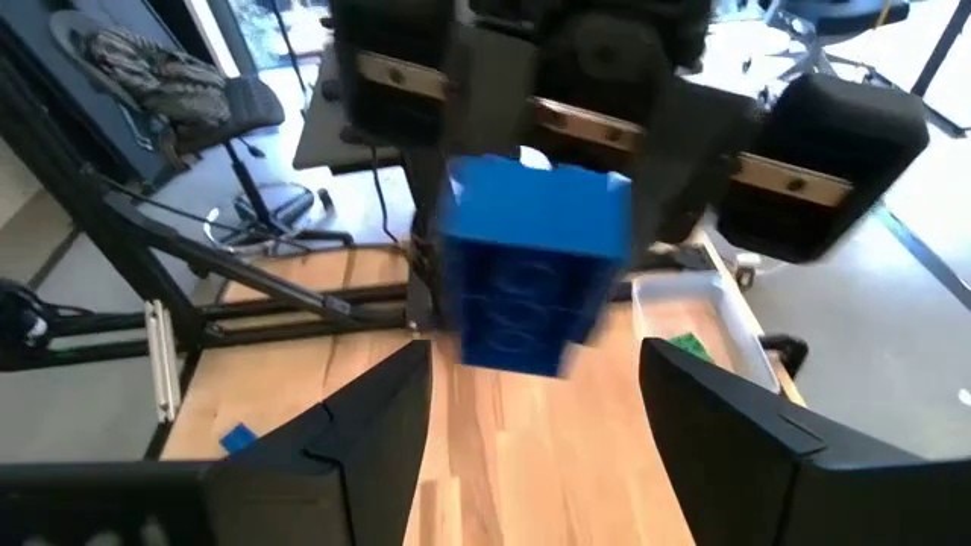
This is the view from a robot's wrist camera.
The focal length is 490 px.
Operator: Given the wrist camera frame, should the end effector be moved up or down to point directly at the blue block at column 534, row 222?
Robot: up
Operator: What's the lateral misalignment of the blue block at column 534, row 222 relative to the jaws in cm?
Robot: left: 0.3 cm
